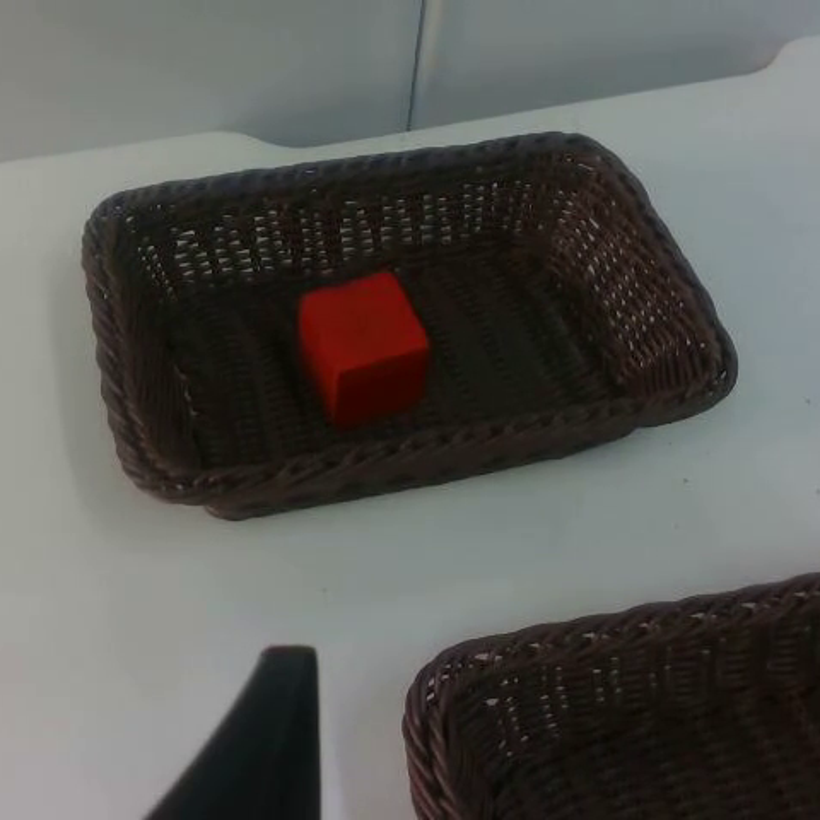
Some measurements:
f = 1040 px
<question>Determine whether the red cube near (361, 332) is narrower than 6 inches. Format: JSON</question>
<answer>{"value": true}</answer>
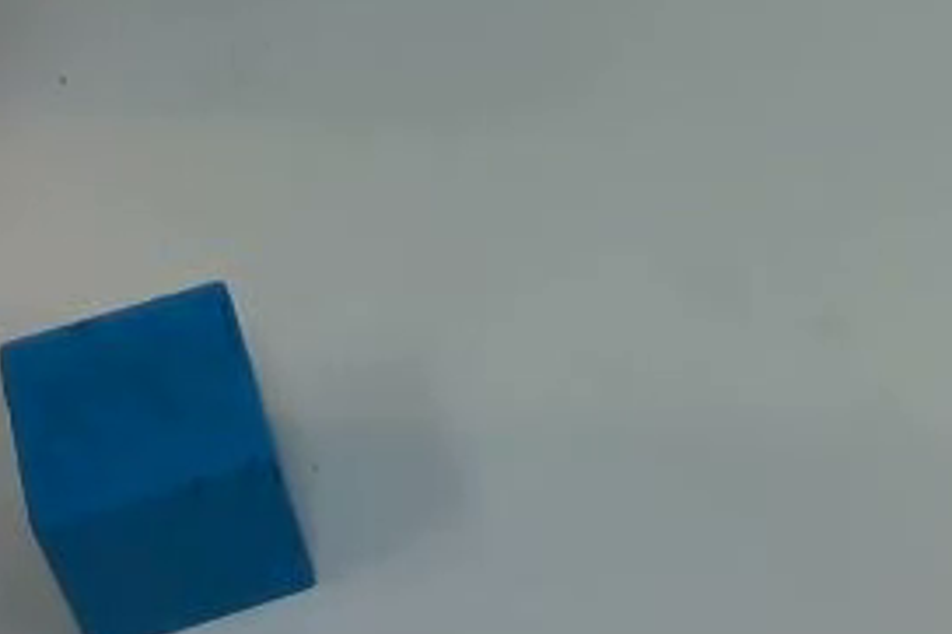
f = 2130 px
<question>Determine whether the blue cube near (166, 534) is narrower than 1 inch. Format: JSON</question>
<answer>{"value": false}</answer>
